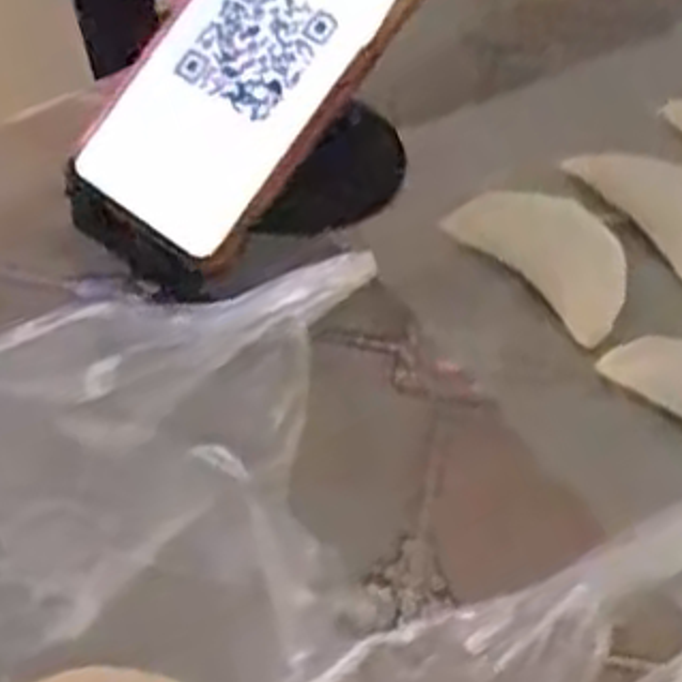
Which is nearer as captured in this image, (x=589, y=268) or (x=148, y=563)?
(x=148, y=563)

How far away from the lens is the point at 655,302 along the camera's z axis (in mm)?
492

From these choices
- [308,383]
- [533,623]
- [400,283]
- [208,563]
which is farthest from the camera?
[400,283]

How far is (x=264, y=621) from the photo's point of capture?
37.2cm

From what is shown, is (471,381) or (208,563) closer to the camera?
(208,563)

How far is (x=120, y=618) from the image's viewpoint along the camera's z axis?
0.380 metres

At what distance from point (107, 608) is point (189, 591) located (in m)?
0.024

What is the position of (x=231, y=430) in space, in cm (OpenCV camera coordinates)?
(-3.4, 2.8, 43.0)

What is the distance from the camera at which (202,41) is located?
19.59 inches

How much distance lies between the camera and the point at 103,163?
498 millimetres

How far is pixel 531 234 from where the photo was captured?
0.502m

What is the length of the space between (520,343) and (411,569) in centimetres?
10.1

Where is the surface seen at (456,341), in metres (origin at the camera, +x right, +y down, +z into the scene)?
(0.040, 0.000, 0.479)

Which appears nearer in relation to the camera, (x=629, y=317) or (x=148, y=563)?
(x=148, y=563)

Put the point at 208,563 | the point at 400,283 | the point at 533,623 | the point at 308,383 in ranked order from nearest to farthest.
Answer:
the point at 533,623
the point at 208,563
the point at 308,383
the point at 400,283

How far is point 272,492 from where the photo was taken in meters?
0.406

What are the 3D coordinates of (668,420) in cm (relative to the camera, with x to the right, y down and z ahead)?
(10.6, 2.6, 45.1)

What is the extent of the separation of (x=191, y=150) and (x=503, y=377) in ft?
0.444

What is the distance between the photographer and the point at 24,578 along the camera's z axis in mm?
390

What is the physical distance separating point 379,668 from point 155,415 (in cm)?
11.6

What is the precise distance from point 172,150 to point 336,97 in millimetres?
62

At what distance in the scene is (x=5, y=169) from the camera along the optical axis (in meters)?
0.509
